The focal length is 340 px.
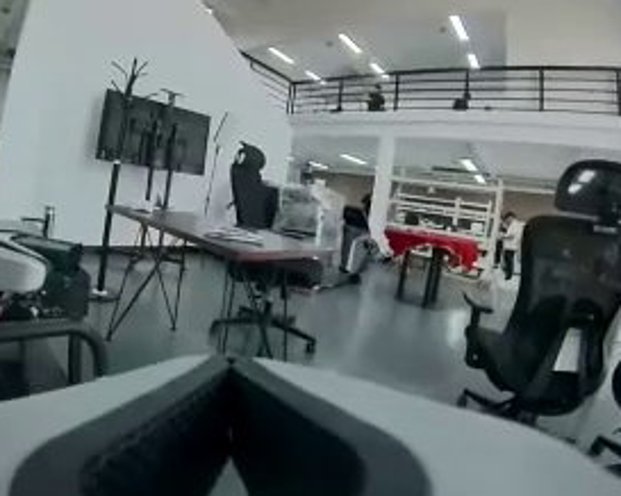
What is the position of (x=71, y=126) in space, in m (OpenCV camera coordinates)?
(-1.994, -0.980, 2.304)

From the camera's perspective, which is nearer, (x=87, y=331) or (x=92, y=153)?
(x=87, y=331)

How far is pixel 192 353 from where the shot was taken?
1.740 m

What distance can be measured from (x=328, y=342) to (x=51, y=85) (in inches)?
103.20

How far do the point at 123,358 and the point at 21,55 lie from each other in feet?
6.744

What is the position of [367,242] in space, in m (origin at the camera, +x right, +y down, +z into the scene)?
(0.687, -0.062, 4.244)

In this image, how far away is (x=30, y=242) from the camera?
92.5 centimetres

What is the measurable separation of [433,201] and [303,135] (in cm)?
276.7

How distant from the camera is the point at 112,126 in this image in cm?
260.1

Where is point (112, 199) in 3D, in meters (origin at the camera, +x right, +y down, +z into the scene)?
(-1.298, -0.292, 2.004)

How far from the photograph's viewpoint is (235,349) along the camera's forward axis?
1.909m

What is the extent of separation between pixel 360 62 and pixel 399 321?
6.764 m

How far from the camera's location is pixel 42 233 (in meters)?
1.142

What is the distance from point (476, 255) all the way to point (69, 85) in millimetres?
4044

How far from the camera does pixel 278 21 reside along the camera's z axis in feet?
21.874

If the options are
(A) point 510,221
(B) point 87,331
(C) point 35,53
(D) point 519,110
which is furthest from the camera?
(A) point 510,221

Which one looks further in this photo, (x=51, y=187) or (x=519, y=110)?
(x=519, y=110)

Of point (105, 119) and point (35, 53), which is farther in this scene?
point (105, 119)

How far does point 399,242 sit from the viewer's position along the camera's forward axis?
3.497 m

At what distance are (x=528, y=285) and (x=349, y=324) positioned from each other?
170.4 cm

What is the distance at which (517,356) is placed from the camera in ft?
3.910

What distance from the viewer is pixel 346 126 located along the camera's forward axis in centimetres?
615.4

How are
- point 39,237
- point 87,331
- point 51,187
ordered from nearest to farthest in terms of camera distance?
1. point 87,331
2. point 39,237
3. point 51,187
